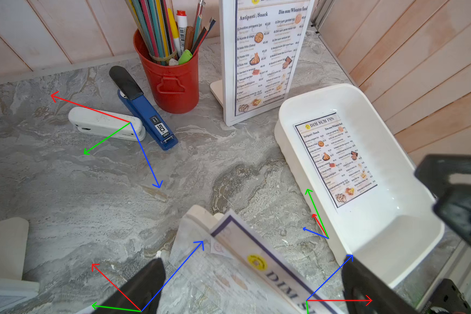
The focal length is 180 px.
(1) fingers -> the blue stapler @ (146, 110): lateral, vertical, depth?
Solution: left by 0.178 m, up by 0.021 m and forward by 0.250 m
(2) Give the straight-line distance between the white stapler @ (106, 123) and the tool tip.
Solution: approx. 0.324 m
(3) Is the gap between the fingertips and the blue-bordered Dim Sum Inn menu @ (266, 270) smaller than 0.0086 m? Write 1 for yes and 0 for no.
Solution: 0
